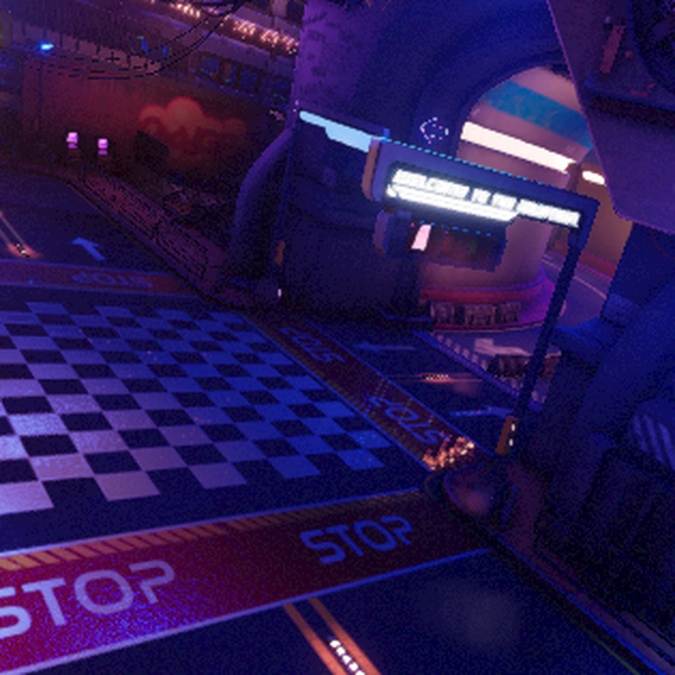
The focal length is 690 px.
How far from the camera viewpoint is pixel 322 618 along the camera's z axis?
441 inches

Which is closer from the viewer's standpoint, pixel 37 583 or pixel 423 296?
pixel 37 583

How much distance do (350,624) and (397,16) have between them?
2033cm

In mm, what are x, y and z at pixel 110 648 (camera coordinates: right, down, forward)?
(-3145, 4456, 9970)

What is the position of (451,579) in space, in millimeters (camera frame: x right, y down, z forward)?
(2246, 4788, 12834)

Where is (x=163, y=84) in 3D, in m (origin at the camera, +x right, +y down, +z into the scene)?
(-9.62, -14.54, 46.11)

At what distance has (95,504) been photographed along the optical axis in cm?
1329

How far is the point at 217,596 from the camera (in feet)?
37.2

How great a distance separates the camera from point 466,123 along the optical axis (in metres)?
30.4

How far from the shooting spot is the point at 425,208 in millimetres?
11217

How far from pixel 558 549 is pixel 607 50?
9.81 metres

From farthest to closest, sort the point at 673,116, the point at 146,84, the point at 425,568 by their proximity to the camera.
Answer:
the point at 146,84, the point at 425,568, the point at 673,116

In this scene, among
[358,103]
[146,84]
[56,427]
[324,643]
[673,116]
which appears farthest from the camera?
[146,84]

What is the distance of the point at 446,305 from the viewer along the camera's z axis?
31.1m

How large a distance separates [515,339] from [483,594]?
21101 mm

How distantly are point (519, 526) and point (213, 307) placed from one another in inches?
591

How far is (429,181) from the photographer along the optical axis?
36.4ft

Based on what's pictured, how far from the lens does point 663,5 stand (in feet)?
33.1

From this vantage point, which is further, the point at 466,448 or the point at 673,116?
the point at 466,448

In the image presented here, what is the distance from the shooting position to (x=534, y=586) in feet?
42.9

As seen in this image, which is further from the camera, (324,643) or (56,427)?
(56,427)

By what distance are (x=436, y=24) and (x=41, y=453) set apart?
737 inches

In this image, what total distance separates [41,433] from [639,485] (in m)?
12.3
